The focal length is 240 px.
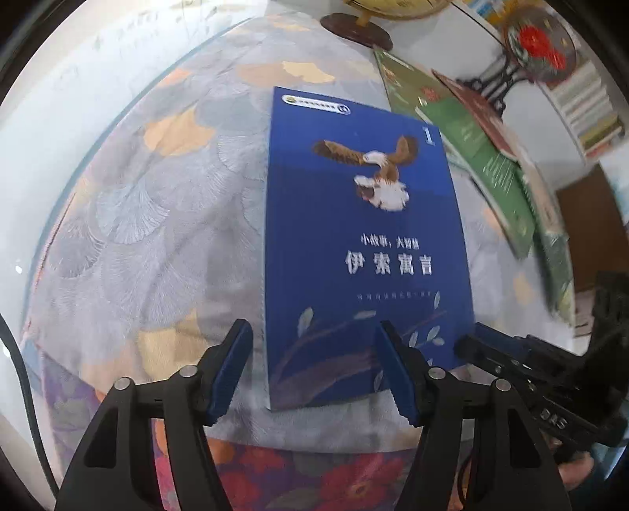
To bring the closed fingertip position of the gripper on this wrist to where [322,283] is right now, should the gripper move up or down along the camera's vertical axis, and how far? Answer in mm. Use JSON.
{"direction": "up", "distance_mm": 24}

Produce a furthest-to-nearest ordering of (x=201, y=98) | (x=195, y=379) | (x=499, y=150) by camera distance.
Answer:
(x=499, y=150)
(x=201, y=98)
(x=195, y=379)

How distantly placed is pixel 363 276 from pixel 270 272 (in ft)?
0.163

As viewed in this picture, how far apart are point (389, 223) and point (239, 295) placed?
0.313 ft

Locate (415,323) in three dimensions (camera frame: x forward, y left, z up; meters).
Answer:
(0.133, -0.062, -0.037)

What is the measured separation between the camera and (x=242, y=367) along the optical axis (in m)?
0.091

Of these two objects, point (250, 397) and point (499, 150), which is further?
point (499, 150)

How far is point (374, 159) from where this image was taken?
151 mm

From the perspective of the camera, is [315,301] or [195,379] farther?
[315,301]

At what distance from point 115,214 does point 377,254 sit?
0.493 feet

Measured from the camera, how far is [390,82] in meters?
0.206

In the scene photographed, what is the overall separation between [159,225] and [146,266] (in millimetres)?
22

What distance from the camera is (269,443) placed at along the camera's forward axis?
9.2 cm

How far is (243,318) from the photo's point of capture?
0.106m

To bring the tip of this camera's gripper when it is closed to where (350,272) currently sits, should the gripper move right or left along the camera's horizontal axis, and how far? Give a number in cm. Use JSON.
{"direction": "right", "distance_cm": 2.0}

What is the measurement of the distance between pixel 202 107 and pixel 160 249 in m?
0.106

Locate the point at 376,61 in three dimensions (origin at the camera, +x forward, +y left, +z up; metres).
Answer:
(0.221, -0.081, 0.255)

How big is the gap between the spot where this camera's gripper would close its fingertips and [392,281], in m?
0.052

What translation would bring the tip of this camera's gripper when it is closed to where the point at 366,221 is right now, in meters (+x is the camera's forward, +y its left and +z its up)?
(0.006, -0.031, 0.058)

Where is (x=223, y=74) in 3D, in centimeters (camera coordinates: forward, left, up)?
(14.5, 7.4, 15.5)

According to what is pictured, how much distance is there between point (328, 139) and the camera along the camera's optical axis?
14.4 centimetres

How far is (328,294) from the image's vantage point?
120mm

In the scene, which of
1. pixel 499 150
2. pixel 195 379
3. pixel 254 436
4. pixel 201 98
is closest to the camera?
pixel 195 379

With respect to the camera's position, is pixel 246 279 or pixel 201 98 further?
pixel 201 98

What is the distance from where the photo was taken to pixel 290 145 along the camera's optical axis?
13.5cm

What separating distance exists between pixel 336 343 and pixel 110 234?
13.3 cm

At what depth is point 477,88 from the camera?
1.114 ft
